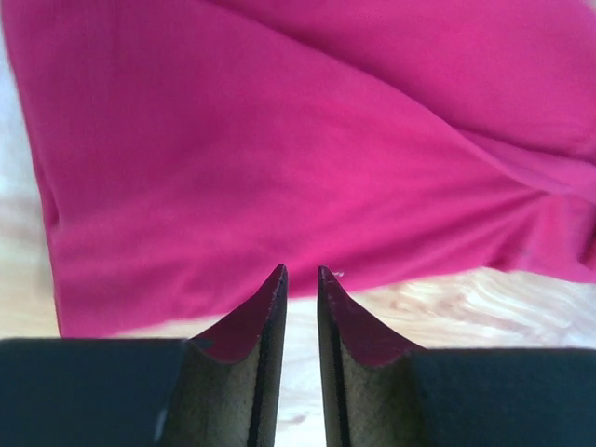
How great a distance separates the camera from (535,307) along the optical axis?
1.366 ft

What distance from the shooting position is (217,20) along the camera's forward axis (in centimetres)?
11.8

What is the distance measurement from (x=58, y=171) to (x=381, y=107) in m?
0.132

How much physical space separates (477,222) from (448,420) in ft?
0.825

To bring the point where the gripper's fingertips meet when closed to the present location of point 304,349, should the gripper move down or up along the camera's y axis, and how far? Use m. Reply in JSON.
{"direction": "down", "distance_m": 0.067}

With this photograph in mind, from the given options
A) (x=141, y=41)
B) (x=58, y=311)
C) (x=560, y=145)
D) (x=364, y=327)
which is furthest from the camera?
(x=560, y=145)

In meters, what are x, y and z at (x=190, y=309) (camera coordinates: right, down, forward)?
(-0.057, 0.042, 0.182)

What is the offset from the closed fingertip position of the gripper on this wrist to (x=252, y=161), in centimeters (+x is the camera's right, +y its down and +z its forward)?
(-2.1, -4.8, 0.9)

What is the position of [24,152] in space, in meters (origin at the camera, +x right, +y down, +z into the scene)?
(-0.092, -0.024, 0.118)

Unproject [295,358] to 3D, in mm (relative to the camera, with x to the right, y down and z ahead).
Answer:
(-6, 94, 259)

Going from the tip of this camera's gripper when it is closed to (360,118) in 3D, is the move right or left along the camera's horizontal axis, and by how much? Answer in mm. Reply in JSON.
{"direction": "right", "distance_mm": 27}

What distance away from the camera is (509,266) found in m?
0.302

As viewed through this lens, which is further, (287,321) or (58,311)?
(287,321)

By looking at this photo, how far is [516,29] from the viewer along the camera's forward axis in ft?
0.576

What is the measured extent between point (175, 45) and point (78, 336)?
129mm

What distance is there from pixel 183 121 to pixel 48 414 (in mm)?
119

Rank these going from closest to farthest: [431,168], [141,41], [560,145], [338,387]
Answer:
1. [338,387]
2. [141,41]
3. [431,168]
4. [560,145]

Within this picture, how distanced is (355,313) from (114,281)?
0.366 ft

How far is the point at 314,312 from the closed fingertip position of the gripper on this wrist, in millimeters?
95

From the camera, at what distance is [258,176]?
0.163 meters

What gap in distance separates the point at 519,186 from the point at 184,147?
23.0 centimetres

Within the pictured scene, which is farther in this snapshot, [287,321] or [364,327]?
[287,321]

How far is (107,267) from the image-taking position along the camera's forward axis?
151 millimetres

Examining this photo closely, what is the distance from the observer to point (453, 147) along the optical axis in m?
0.206

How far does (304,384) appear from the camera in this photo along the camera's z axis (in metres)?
0.287

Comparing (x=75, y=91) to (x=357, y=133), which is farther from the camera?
(x=357, y=133)

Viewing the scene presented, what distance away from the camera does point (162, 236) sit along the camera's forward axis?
6.15 inches
